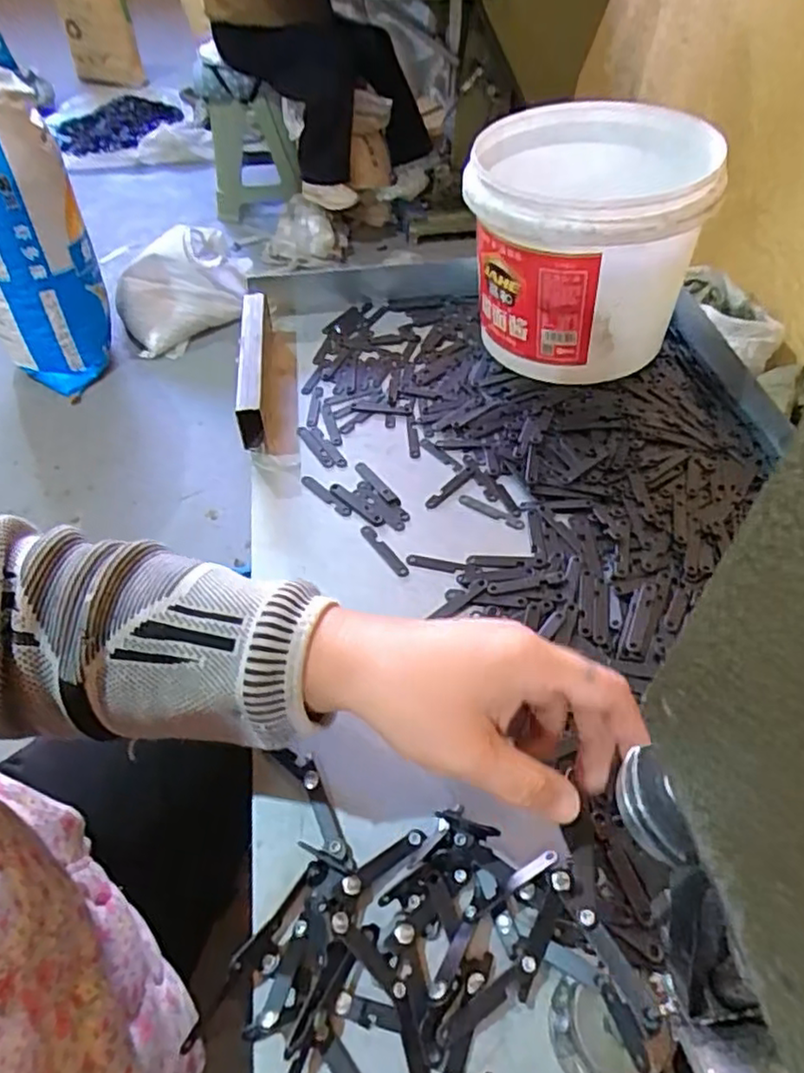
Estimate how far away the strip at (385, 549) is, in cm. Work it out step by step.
Opposite edges: (362, 526), (406, 576)
True span ≈ 4.6 cm
Span in the image = √((406 − 362)² + (576 − 526)²) = 67 px
Focal length ≈ 670 px
Distance from the camera = focal length × true span / span in the image = 670 × 4.6 / 67 = 46.0 cm
